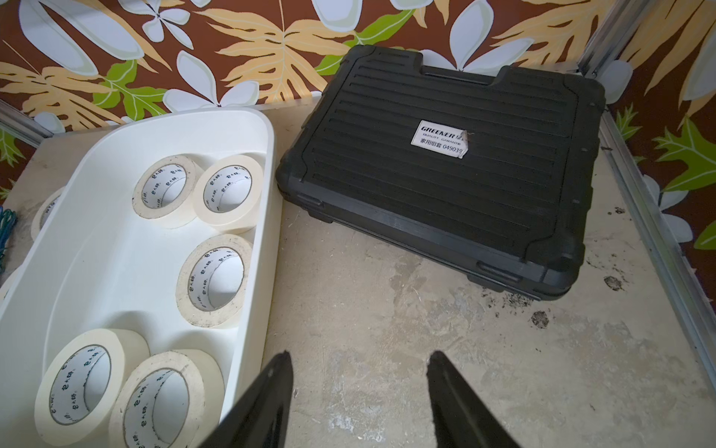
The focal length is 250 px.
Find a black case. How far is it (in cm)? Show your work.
Location: (446, 186)
Edges: (290, 146), (591, 192)
Apparent size = √((591 − 290)² + (192 − 146)²) = 304 px
Actual size ≈ 35.8 cm
Depth = focal length × actual size / apparent size = 250 × 35.8 / 304 = 29.4 cm
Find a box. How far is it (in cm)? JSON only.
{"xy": [267, 202], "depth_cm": 30.6}
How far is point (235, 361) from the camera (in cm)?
24.0
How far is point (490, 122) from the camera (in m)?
0.317
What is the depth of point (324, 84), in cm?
50.7
